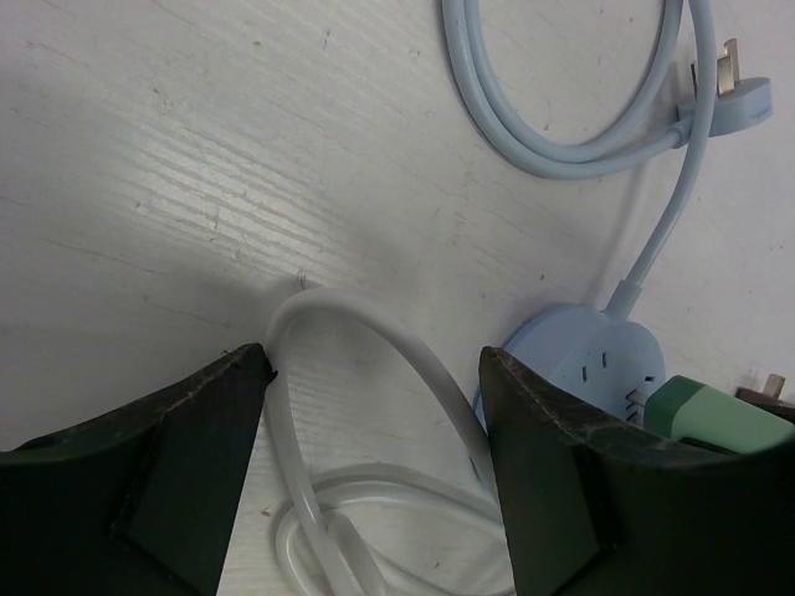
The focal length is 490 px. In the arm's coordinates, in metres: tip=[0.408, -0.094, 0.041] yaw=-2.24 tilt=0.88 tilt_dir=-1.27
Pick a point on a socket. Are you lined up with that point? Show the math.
Socket: at (584, 360)
Going straight down, the gripper lands at: (336, 341)
Offset right in the picture: about 0.096 m
Offset up in the picture: about -0.017 m
Picture right, in the arm's axes = (cos(yaw), sin(yaw)) = (cos(-2.24), sin(-2.24)) = (-0.620, -0.784)
Picture up, in the arm's axes = (-sin(yaw), cos(yaw)) = (0.784, -0.620)
Move = offset right * picture right + offset up * picture up = 0.096 * (-0.620, -0.784) + (-0.017) * (0.784, -0.620) = (-0.073, -0.065) m
Target = tip + move = (0.408, -0.094) + (-0.073, -0.065) = (0.335, -0.159) m
Distance to move = sqrt((-0.073)^2 + (-0.065)^2) = 0.098 m
Lined up (within 0.02 m)? 0.098 >= 0.02, so no
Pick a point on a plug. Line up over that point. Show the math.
Plug: at (733, 101)
Going straight down, the gripper lands at: (336, 341)
Offset right in the picture: about 0.187 m
Offset up in the picture: about 0.091 m
Picture right, in the arm's axes = (cos(yaw), sin(yaw)) = (cos(-2.24), sin(-2.24)) = (-0.620, -0.784)
Picture up, in the arm's axes = (-sin(yaw), cos(yaw)) = (0.784, -0.620)
Move = offset right * picture right + offset up * picture up = 0.187 * (-0.620, -0.784) + 0.091 * (0.784, -0.620) = (-0.045, -0.203) m
Target = tip + move = (0.408, -0.094) + (-0.045, -0.203) = (0.363, -0.297) m
Distance to move = sqrt((-0.045)^2 + (-0.203)^2) = 0.208 m
Lined up to begin with (within 0.02 m)? 0.208 >= 0.02, so no
